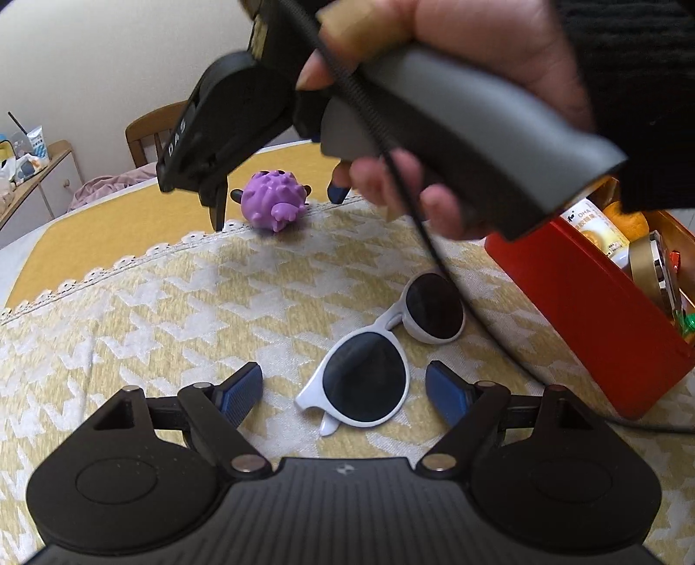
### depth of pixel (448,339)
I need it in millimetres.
172 millimetres.

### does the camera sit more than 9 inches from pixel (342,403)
No.

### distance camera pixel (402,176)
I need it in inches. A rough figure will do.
4 inches.

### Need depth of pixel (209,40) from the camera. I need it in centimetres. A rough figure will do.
71 centimetres.

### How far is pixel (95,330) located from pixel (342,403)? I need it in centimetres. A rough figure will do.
19 centimetres.

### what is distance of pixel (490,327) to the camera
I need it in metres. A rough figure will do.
0.18 metres.

